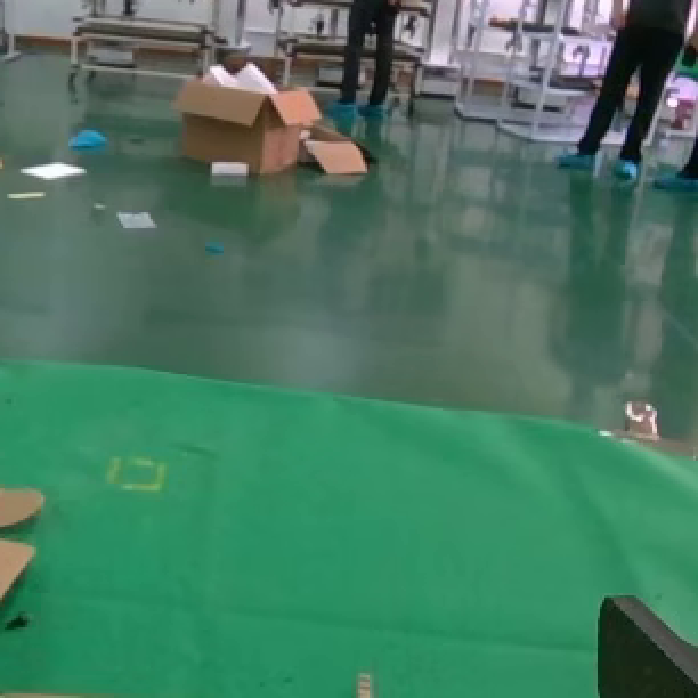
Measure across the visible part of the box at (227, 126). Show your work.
Physical size ≈ 58.6 cm
Endpoints: (184, 122), (300, 133)
Size in pixels = √((300 − 184)² + (133 − 122)²) = 117 px
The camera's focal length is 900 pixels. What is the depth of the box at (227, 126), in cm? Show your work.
Distance = focal length × physical size ÷ size in pixels = 900 × 58.6 ÷ 117 = 450.8 cm
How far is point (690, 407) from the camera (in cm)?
227.9
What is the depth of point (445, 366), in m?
2.506
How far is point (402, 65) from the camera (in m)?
6.029
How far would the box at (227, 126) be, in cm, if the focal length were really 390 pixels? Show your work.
Distance = focal length × physical size ÷ size in pixels = 390 × 58.6 ÷ 117 = 195.3 cm
